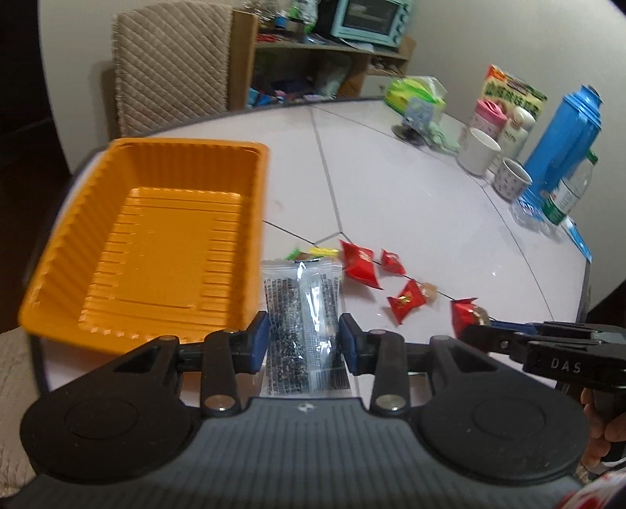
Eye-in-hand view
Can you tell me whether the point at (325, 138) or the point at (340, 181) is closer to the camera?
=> The point at (340, 181)
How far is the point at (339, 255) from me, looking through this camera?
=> 350mm
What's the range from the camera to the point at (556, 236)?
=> 524mm
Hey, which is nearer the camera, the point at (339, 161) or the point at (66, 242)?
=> The point at (66, 242)
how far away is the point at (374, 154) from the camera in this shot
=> 527mm
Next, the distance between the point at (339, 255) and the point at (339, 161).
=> 206mm
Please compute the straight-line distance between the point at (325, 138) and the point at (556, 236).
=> 613mm
